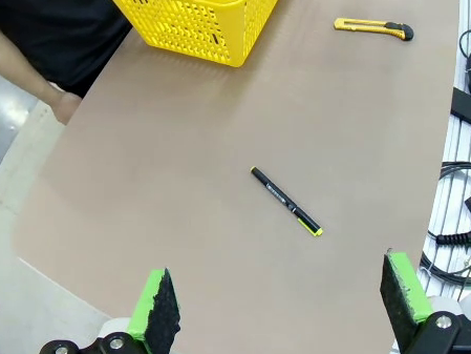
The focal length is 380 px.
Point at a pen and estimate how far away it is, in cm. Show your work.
Location: (274, 190)
Opposite edges: (252, 167), (320, 234)
Size in pixels = sqrt((320 - 252)**2 + (234 - 167)**2) = 95 px
Real size ~ 13.4 cm
Distance from the camera = focal length * real size / size in pixels = 380 * 13.4 / 95 = 53.6 cm
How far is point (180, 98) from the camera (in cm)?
60.5
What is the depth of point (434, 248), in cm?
60.3
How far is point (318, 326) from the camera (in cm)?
44.5
